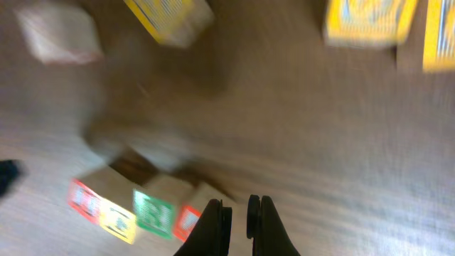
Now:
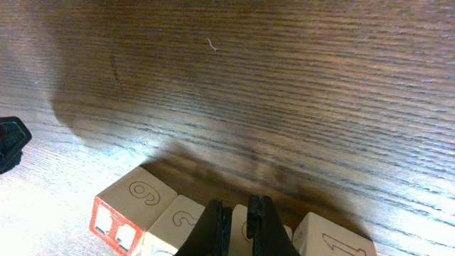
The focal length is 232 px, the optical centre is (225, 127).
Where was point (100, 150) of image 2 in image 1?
[73, 150]
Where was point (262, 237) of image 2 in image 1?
on the gripper
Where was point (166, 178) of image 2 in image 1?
[115, 167]
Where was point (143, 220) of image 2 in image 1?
[96, 189]
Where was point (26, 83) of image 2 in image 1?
[24, 106]
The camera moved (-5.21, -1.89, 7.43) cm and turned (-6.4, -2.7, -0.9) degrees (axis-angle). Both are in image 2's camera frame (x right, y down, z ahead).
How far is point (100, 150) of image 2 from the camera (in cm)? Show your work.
In image 1: (73, 150)
Lens distortion: small
With the camera's turn undone = (73, 150) rotated by (6.4, 2.7, 0.9) degrees = (89, 121)
Parallax in y = 121 - 150 = -29 px
Pixels from centre = 121 - 127 = -6 px
Depth = (focal length × move down - pixels from centre × move ahead) / parallax = (232 × (-1.89) - (-6) × 7.43) / (-29) = (-438.48 - (-44.58)) / (-29) = -393.9 / (-29) = 13.6 cm
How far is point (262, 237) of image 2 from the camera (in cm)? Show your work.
In image 1: it moves with the camera, so can't triangulate
Depth ≈ 6.1 cm
